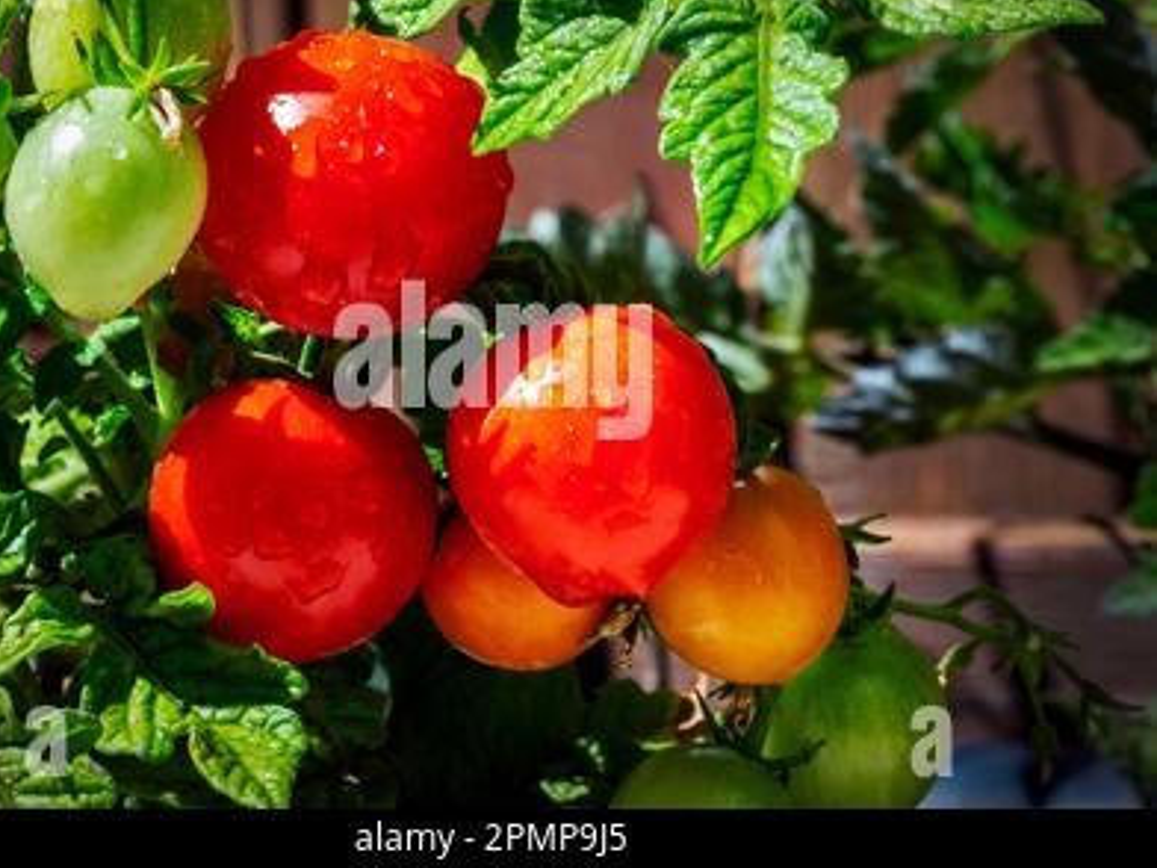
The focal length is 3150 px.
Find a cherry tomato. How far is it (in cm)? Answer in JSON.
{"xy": [349, 178], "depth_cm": 39.5}
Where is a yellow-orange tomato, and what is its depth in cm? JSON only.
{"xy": [757, 586], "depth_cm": 41.4}
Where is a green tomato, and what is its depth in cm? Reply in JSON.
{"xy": [104, 202], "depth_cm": 37.4}
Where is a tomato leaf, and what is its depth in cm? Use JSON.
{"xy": [745, 116], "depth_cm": 37.2}
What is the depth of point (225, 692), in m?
0.393
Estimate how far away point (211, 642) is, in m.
0.399
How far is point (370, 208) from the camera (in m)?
0.395
